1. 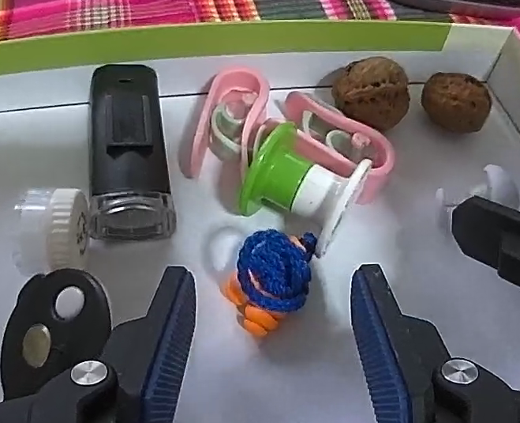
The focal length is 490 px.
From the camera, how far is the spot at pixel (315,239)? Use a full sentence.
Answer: Along the camera's viewing axis, the spot at pixel (315,239) is 5.5 inches out.
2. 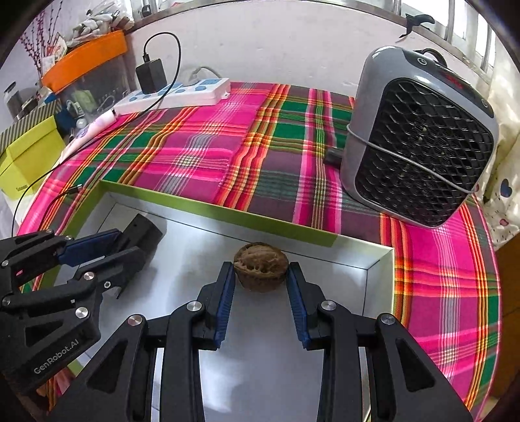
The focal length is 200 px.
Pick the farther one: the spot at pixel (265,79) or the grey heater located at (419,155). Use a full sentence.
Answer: Ranking the spot at pixel (265,79) and the grey heater located at (419,155) by depth, the farther comes out as the spot at pixel (265,79).
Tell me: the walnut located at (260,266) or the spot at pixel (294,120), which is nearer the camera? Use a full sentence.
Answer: Looking at the walnut located at (260,266) and the spot at pixel (294,120), what sits nearer the lens is the walnut located at (260,266).
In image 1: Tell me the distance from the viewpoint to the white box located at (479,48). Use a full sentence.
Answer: Looking through the camera, the white box located at (479,48) is about 7.8 inches away.
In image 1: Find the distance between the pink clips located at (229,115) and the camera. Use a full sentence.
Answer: From the lens, the pink clips located at (229,115) are about 6.6 inches away.
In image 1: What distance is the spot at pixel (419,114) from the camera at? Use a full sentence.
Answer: From where the picture was taken, the spot at pixel (419,114) is about 7.8 inches away.
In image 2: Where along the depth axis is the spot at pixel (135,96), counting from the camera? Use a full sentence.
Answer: The camera sees the spot at pixel (135,96) at a depth of 11.7 inches.
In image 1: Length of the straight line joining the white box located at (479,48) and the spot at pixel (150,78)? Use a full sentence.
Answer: The estimated distance from the spot at pixel (150,78) to the white box located at (479,48) is 5.8 inches.
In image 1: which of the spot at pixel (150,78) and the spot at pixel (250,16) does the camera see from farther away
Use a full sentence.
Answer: Given the spot at pixel (150,78) and the spot at pixel (250,16), the farther one from the lens is the spot at pixel (250,16).
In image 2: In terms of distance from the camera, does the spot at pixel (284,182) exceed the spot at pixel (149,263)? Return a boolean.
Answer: True
